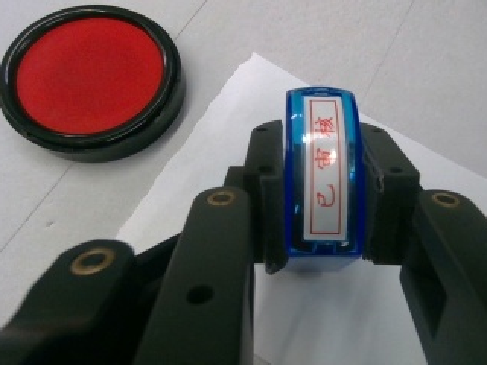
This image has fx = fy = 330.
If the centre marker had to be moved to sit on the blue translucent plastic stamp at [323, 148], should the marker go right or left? right
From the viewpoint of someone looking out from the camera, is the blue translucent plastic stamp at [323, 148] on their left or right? right
